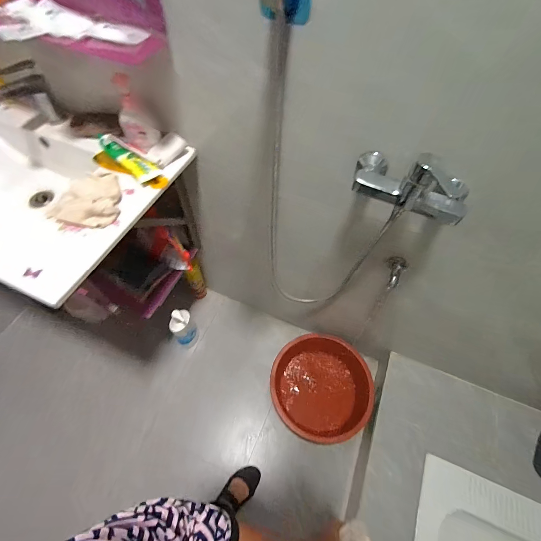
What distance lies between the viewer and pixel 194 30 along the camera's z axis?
20.50 inches

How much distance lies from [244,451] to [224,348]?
0.394 m

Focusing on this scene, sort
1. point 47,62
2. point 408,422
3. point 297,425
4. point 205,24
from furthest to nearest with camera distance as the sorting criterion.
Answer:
1. point 297,425
2. point 408,422
3. point 47,62
4. point 205,24

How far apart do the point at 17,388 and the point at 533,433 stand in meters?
1.986

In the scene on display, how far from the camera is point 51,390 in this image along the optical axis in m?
1.205

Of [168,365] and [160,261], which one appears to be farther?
[168,365]

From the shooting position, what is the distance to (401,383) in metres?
1.057

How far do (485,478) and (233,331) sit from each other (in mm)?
1133

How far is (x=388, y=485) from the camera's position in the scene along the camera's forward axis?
0.955m

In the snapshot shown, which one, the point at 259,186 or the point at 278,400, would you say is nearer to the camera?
the point at 259,186

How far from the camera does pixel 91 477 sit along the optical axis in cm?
109.6

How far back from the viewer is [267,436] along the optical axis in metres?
1.105

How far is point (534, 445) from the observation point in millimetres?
1018

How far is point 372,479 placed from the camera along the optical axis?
97.3 cm

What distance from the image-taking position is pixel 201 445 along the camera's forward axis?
1.122 meters

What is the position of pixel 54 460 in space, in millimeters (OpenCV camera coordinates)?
(-829, 729, 1106)

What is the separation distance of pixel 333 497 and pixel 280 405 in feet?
1.138

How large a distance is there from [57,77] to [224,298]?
0.970 meters

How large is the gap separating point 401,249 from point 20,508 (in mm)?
1544

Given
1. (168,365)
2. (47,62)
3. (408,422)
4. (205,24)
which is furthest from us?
(168,365)

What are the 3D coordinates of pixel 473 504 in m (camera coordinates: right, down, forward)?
(0.778, 0.897, 1.105)

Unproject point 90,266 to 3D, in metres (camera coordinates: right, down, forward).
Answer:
(-0.339, -0.007, 0.544)

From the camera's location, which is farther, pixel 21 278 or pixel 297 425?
pixel 297 425
